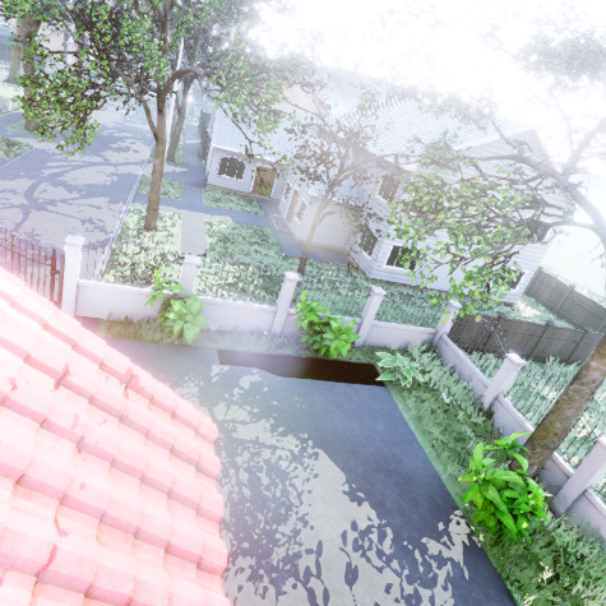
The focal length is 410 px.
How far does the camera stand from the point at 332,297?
18.5 m

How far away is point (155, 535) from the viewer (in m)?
3.87

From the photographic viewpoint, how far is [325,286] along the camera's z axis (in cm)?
1928

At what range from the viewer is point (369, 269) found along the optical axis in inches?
845

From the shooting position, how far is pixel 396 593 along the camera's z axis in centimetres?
835

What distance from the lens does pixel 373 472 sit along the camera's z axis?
10.8 meters

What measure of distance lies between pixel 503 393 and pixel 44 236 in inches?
704

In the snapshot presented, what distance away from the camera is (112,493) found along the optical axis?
3.73m

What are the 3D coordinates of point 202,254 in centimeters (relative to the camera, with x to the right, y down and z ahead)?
(-469, -229, 1852)

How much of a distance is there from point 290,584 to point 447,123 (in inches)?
881

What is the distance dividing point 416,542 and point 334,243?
1719 centimetres

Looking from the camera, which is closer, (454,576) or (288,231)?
(454,576)

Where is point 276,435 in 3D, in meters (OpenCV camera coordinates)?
(-0.72, 3.36, 10.79)

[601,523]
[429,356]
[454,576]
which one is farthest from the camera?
[429,356]

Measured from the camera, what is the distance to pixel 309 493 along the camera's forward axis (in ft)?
31.6

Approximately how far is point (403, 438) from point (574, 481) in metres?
4.18

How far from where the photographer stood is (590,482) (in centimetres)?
1075

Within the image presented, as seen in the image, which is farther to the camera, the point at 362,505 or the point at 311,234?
the point at 311,234

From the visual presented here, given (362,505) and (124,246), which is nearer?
(362,505)

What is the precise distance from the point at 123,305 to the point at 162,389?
324 inches

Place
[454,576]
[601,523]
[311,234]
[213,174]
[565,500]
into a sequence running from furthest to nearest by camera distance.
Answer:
[213,174]
[311,234]
[565,500]
[601,523]
[454,576]

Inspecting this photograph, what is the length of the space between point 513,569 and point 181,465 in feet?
27.4

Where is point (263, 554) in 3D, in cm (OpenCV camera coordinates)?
(-78, 474, 814)
